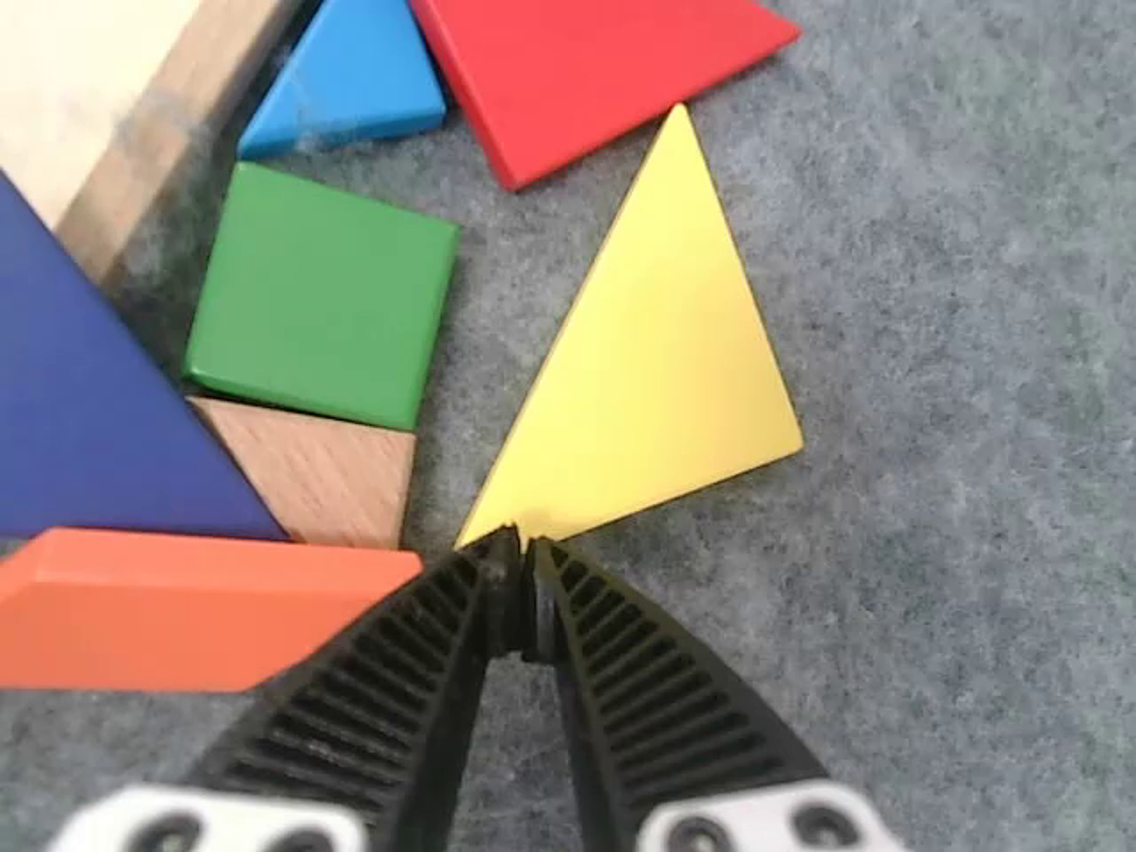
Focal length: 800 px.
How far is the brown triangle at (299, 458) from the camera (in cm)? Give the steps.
Physical span: about 1.8 cm
Endpoints: (287, 531), (307, 416)
Apparent span = sqrt((307 - 287)^2 + (531 - 416)^2) = 117 px
Distance from the camera = focal length * physical span / apparent span = 800 * 1.8 / 117 = 12.3 cm
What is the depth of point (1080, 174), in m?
0.18
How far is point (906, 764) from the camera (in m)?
0.15
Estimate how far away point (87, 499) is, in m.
0.11
